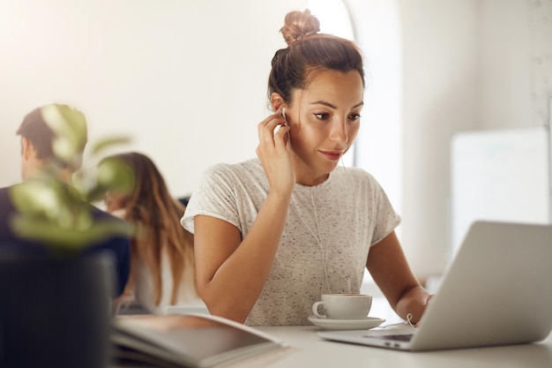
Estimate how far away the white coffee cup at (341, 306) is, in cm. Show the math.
Opposite edges: (312, 307), (371, 307)
Physical span ~ 11.0 cm
Span in the image = 371 - 312 = 59 px
Focal length ~ 710 px
Depth = focal length * physical span / span in the image = 710 * 11.0 / 59 = 132.4 cm
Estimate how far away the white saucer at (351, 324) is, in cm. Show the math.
Opposite edges: (308, 320), (385, 321)
Physical span ~ 13.6 cm
Span in the image = sqrt((385 - 308)**2 + (321 - 320)**2) = 77 px
Depth = focal length * physical span / span in the image = 710 * 13.6 / 77 = 125.4 cm
